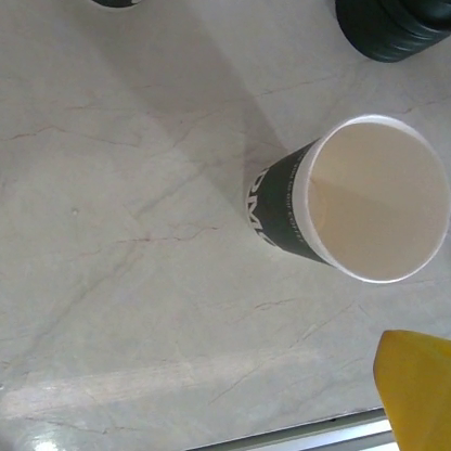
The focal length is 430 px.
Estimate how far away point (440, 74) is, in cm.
36.6
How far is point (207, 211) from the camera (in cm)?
31.3
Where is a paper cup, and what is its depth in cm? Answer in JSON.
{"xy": [358, 203], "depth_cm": 28.9}
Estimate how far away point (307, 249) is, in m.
0.231
